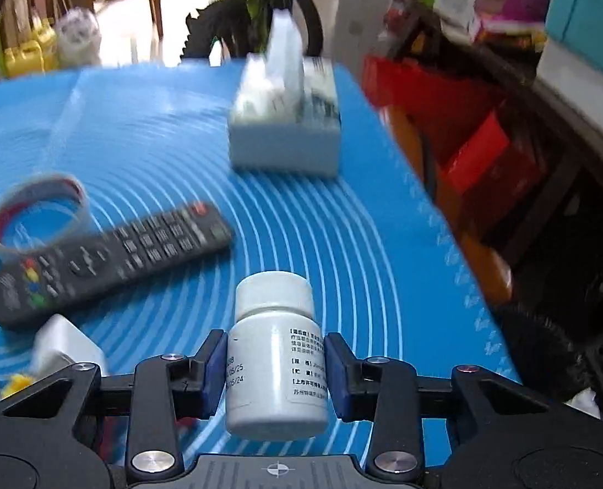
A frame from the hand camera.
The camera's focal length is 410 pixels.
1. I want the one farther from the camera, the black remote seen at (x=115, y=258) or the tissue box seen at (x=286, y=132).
The tissue box, by depth.
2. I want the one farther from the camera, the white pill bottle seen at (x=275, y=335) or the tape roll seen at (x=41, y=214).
The tape roll, by depth.
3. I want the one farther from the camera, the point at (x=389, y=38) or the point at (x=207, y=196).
The point at (x=389, y=38), by depth.
